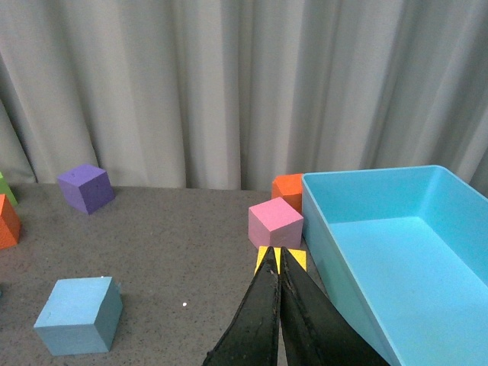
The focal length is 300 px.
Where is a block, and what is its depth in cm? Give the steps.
Pixel: (77, 322)
Opposite edges: (37, 318), (120, 314)
Apparent span = sqrt((120 - 37)**2 + (318 - 314)**2) = 83 px
Physical span ~ 8.5 cm
Distance from the camera = focal length * physical span / apparent span = 300 * 8.5 / 83 = 30.7 cm
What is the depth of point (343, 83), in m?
0.548
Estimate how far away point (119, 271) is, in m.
0.435
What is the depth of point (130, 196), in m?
0.597
